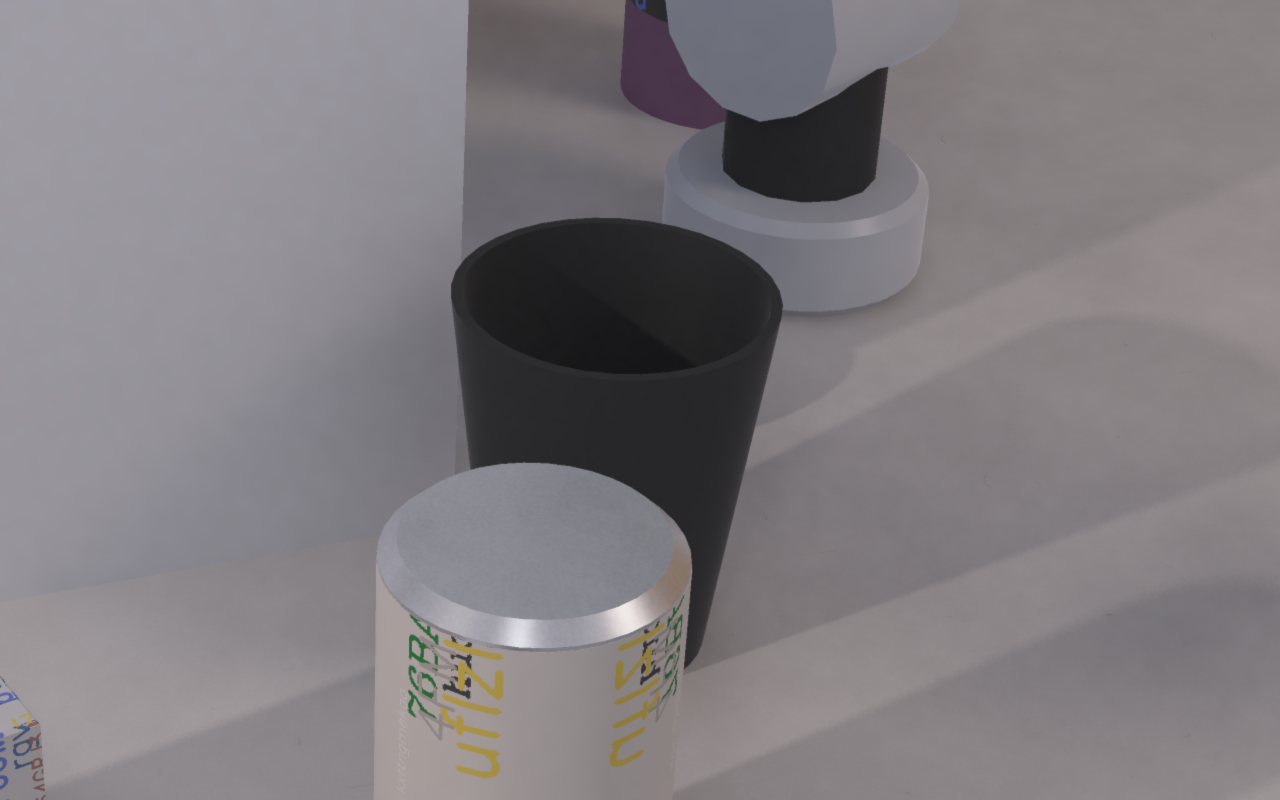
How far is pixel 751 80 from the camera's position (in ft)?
2.829

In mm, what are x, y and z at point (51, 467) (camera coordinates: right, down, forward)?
(-158, 18, 717)

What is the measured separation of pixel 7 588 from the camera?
731 millimetres

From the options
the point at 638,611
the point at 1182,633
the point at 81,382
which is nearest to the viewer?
the point at 638,611

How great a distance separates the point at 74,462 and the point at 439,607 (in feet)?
0.702

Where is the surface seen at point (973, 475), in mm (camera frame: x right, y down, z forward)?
(102, 23, 817)

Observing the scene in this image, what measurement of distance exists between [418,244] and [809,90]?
0.579ft

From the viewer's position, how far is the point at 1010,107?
41.29 inches

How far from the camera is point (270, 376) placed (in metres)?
0.729

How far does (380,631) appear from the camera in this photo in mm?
558

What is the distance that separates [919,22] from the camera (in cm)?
87.3

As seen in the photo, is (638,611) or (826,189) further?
(826,189)

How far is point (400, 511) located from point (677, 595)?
63mm

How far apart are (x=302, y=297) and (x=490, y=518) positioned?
0.576 ft

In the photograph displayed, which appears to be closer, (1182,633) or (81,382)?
(81,382)

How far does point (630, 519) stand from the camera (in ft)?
1.858

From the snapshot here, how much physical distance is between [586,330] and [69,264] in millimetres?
140

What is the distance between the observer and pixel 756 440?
82.7 cm

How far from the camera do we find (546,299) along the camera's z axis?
722 mm

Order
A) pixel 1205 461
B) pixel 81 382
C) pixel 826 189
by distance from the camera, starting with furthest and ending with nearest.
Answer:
pixel 826 189
pixel 1205 461
pixel 81 382

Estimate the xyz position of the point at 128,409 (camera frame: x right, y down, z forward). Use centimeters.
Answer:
(-13.7, 0.3, 71.7)

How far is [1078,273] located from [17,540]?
1.289 ft
